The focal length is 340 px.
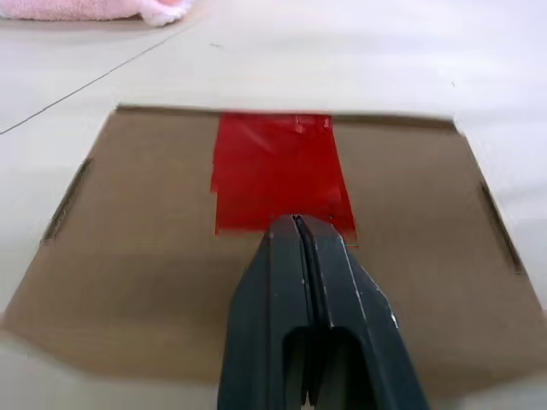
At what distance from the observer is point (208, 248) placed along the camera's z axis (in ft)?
0.323

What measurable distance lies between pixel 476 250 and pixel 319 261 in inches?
2.50

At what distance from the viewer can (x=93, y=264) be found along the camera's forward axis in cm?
9.5

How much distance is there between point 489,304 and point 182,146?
0.112 m

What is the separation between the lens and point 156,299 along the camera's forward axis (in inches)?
3.47

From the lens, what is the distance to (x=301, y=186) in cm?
11.5

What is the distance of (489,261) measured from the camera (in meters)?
0.099

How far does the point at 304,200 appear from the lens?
11.1 centimetres

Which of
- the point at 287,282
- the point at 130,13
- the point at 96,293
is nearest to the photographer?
the point at 287,282

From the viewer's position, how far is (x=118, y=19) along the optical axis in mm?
353

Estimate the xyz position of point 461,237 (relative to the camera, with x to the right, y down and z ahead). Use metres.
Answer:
(0.060, 0.010, 0.104)

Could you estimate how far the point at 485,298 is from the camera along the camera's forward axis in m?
0.092

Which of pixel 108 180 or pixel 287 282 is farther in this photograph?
pixel 108 180

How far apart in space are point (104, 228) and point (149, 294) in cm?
2.9

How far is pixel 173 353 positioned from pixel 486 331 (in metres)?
0.081

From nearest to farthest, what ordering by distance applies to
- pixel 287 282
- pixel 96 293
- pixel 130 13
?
pixel 287 282
pixel 96 293
pixel 130 13

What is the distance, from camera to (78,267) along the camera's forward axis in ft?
0.309

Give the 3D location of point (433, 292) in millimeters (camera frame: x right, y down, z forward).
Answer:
(45, 24, 93)

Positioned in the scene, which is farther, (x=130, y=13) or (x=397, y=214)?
(x=130, y=13)

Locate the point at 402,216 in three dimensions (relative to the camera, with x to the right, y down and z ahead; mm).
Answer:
(42, 4, 108)

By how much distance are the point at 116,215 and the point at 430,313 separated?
97mm

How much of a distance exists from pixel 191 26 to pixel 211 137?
0.268 meters

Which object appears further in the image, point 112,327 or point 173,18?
point 173,18
